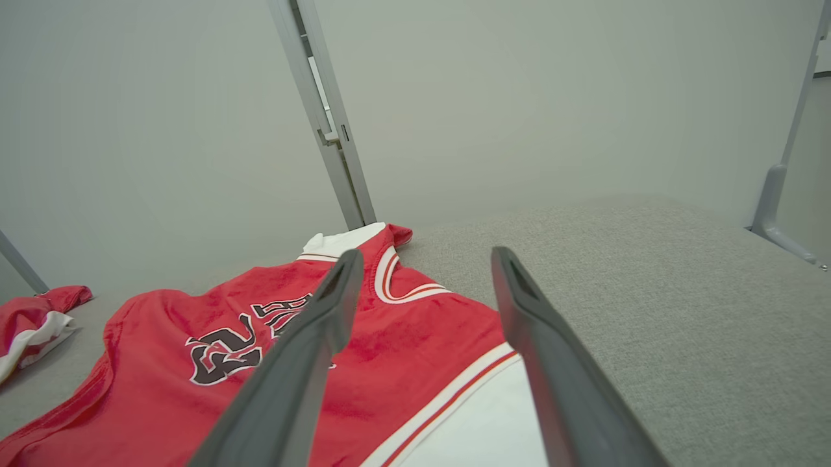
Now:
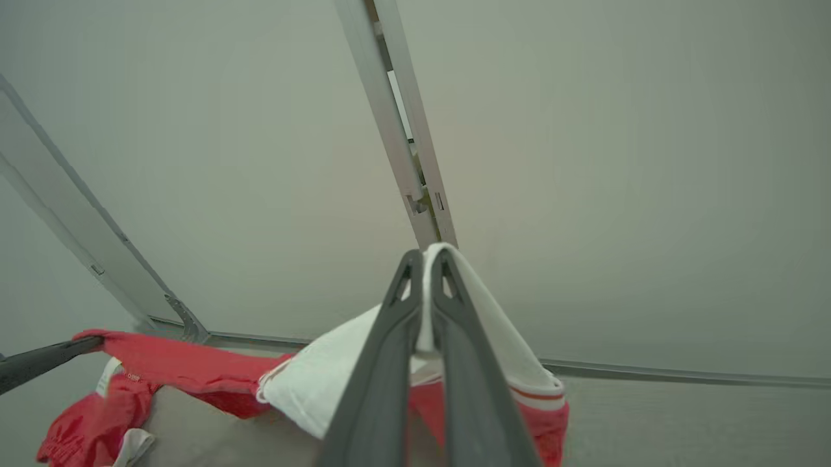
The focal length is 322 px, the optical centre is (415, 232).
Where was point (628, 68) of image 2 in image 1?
[460, 25]
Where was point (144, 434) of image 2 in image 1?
[67, 317]
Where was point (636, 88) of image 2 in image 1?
[467, 38]
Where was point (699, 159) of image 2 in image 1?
[510, 86]
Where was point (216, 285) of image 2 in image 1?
[107, 264]
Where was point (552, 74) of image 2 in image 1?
[415, 28]
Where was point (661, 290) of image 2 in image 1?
[507, 190]
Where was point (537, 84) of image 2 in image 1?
[407, 35]
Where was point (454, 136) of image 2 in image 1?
[353, 76]
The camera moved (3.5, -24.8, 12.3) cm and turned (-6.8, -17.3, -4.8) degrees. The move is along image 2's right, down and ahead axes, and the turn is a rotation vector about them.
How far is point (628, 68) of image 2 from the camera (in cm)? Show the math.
Match in image 1: (460, 25)
Lens distortion: small
With the camera's turn undone = (460, 25) rotated by (6.8, 17.3, 4.8) degrees = (601, -52)
Disparity in y = -52 - 68 = -120 px
Pixels from centre = -52 - 232 = -284 px
Depth = (focal length * move down - pixels from centre * move ahead) / disparity = (322 * (-24.8) - (-284) * 12.3) / (-120) = (-7985.6 - (-3493.2)) / (-120) = -4492.4 / (-120) = 37.4 cm
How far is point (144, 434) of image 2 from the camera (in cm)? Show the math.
Match in image 1: (67, 317)
Lens distortion: too large to triangulate
Depth ≈ 41.2 cm
